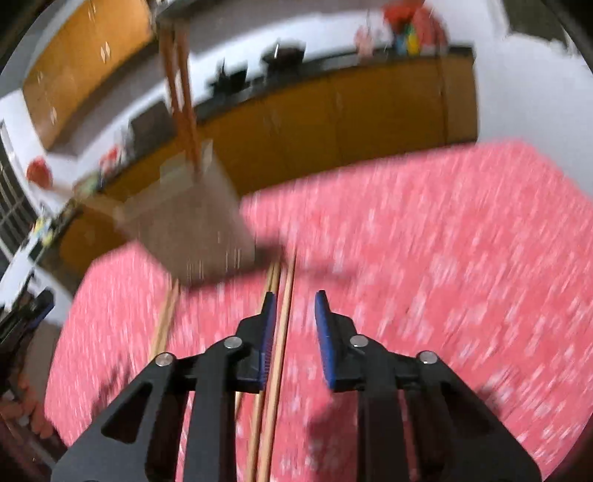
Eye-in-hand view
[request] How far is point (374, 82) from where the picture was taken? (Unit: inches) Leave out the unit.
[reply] 41.1
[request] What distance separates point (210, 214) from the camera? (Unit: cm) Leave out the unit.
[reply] 21.2
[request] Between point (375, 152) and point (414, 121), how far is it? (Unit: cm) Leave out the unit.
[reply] 36.5
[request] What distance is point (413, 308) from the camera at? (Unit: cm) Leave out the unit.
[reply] 17.5
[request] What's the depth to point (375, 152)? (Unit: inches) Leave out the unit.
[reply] 53.9
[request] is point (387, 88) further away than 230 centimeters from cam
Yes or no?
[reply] No.
